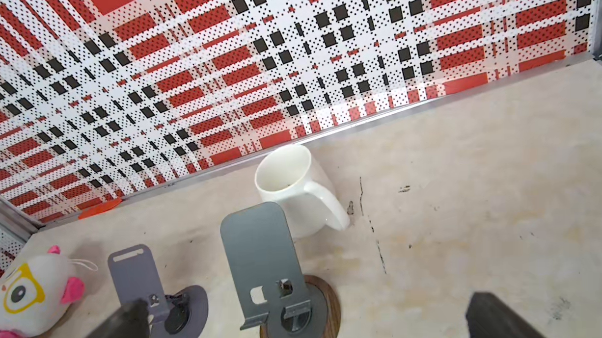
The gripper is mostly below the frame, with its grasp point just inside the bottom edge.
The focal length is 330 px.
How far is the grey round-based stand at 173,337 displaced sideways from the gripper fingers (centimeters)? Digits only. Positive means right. -16.6
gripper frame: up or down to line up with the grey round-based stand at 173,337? down
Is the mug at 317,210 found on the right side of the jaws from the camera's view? yep
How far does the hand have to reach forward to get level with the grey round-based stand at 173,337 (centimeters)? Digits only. 20.1
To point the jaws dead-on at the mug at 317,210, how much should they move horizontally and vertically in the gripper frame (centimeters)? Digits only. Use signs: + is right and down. [1.5, 17.8]
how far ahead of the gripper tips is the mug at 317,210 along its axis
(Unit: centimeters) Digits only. 26.9
